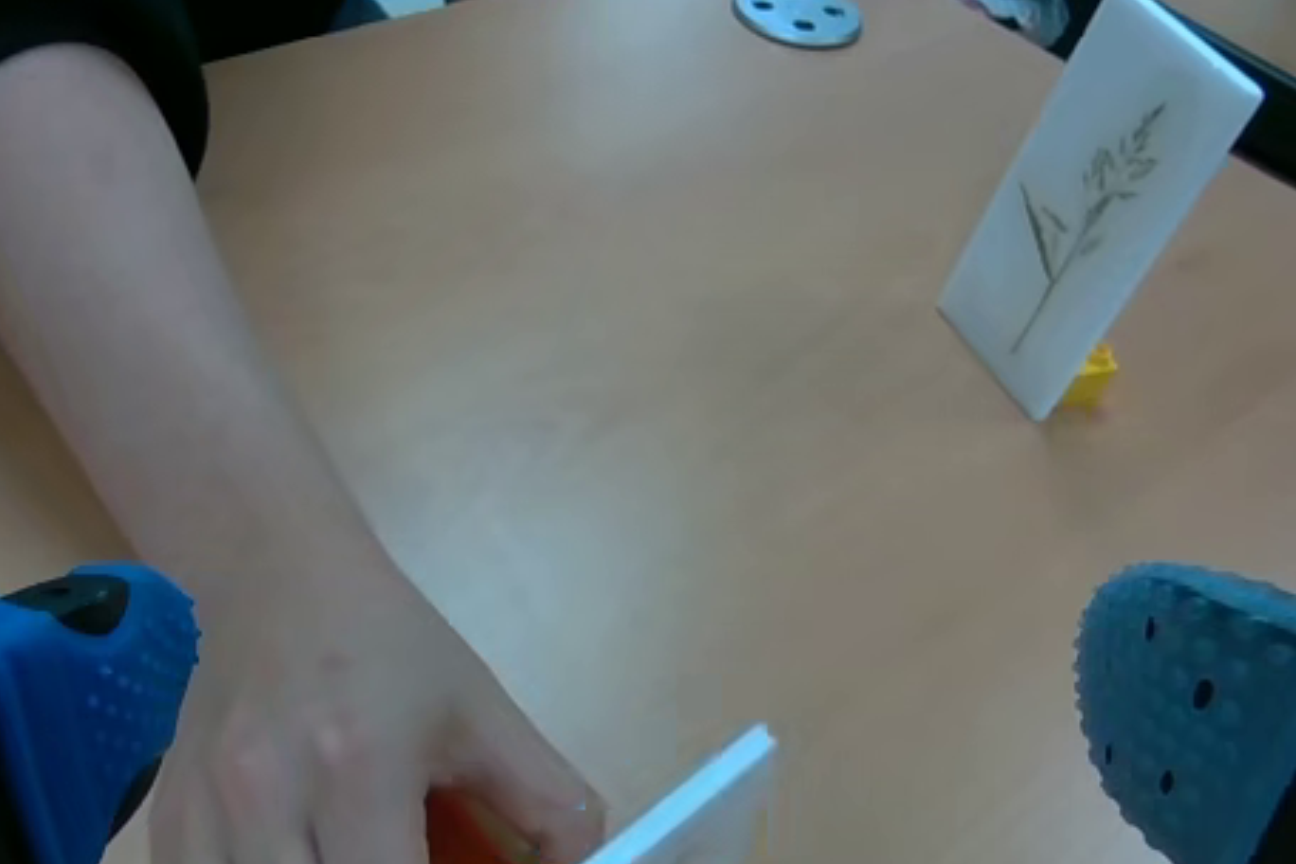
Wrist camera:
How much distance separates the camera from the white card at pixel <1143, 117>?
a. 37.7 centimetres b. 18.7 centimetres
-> a
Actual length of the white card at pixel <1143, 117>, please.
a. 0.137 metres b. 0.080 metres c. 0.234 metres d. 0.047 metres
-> a
